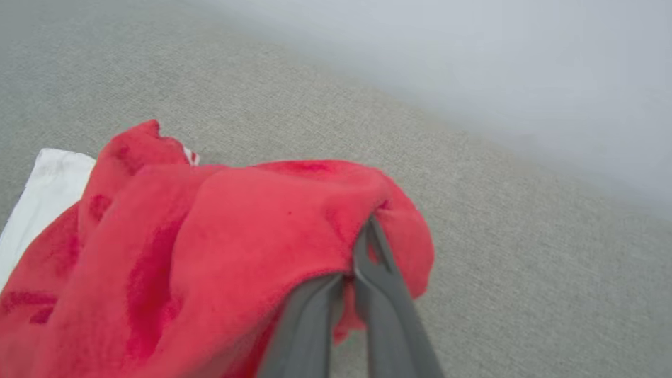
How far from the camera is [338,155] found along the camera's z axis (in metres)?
0.290

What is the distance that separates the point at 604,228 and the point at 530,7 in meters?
0.238

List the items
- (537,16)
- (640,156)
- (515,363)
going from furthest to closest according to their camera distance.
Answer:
(640,156)
(537,16)
(515,363)

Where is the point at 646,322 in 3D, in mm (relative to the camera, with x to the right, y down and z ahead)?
(222, 95, 228)

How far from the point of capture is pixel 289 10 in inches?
20.32

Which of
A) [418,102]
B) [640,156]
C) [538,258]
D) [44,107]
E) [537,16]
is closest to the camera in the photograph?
[538,258]

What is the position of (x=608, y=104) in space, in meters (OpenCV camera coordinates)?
(0.308, -0.096, 0.376)

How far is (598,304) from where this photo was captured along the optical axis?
0.764 feet

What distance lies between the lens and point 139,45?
36.2cm

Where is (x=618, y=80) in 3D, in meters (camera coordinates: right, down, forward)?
(0.302, -0.117, 0.355)

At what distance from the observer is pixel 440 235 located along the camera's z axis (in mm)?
253

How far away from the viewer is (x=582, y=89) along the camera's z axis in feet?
1.249

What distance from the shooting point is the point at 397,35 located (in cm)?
45.6

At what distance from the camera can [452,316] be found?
0.219 metres

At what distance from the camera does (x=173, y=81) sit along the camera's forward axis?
33.0 cm

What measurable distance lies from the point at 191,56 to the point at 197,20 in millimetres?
78

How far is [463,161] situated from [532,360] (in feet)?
0.544

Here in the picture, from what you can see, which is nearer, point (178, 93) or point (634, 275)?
point (634, 275)

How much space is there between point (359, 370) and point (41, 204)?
0.248 m

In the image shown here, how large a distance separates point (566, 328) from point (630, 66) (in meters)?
0.293

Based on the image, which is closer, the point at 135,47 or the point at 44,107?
the point at 44,107

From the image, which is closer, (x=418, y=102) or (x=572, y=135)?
(x=572, y=135)

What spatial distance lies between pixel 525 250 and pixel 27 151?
394 mm
